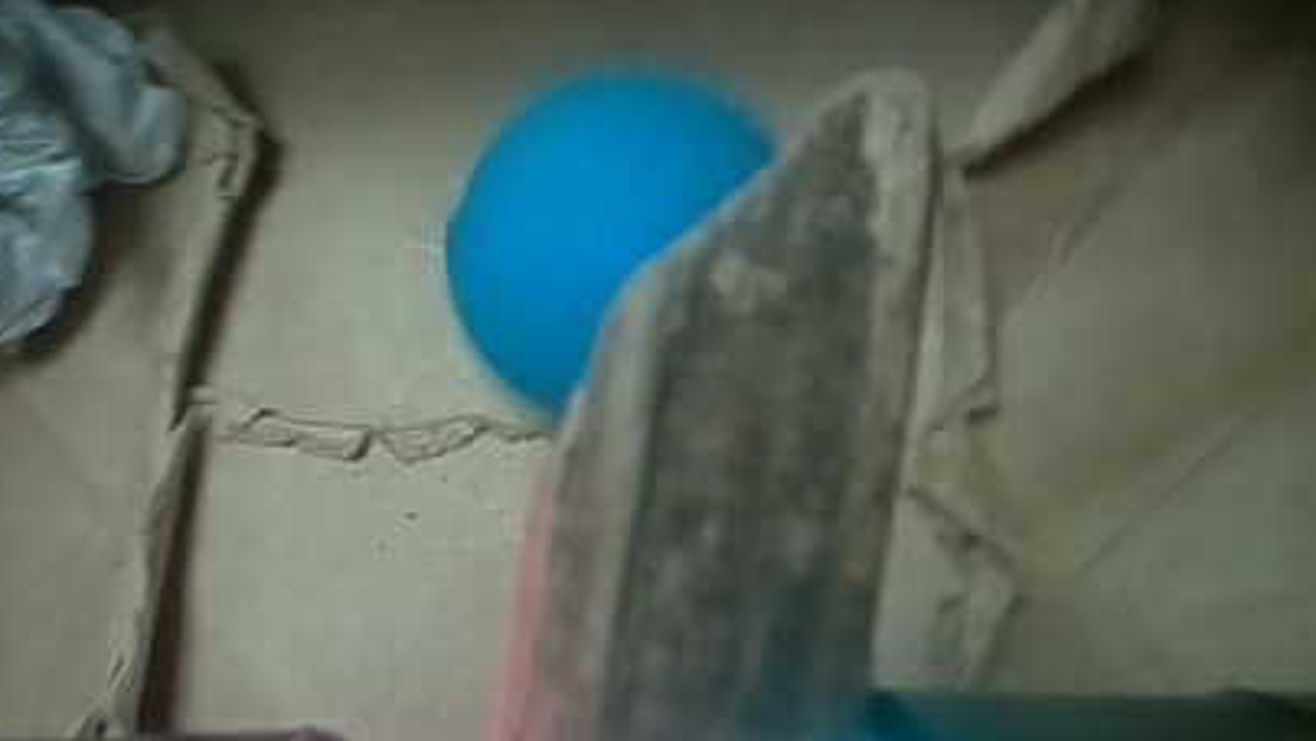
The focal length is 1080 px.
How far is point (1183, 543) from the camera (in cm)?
12.2
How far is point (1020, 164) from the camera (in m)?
0.128
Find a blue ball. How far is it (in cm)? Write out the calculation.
Location: (615, 161)
Endpoints: (471, 342), (686, 83)
Size in pixels = √((686 − 471)² + (342 − 83)²) = 337 px
Actual size ≈ 4.4 cm
Depth = focal length × actual size / size in pixels = 1080 × 4.4 / 337 = 14.1 cm
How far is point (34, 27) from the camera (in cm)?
12.7
